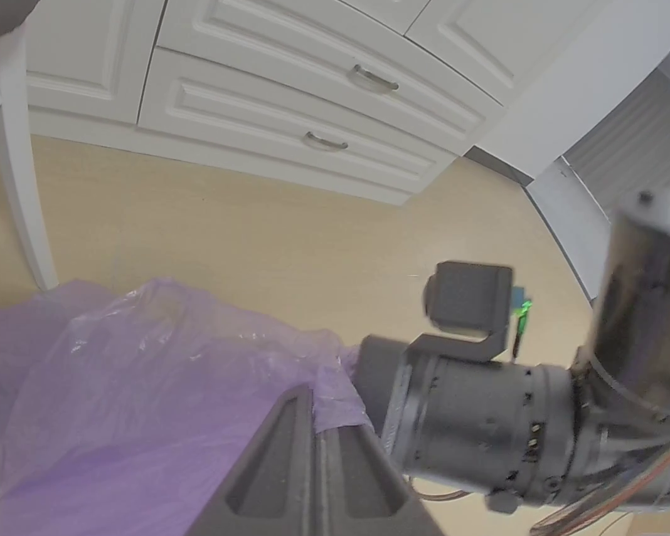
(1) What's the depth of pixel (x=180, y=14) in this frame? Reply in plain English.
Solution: Pixel (x=180, y=14) appears at a camera distance of 36.7 centimetres.
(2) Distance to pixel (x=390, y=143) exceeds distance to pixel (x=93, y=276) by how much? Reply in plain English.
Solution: Pixel (x=390, y=143) is more remote from the camera than pixel (x=93, y=276) by 30.9 centimetres.
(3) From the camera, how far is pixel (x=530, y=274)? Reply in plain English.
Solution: Pixel (x=530, y=274) is at a depth of 141.7 centimetres.
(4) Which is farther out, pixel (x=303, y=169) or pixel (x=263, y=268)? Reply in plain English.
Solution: Comparing how far pixel (x=303, y=169) and pixel (x=263, y=268) are from the camera, the farther is pixel (x=303, y=169).
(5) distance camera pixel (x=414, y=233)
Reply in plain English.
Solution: Relative to the camera, pixel (x=414, y=233) sits at a depth of 101.5 centimetres.
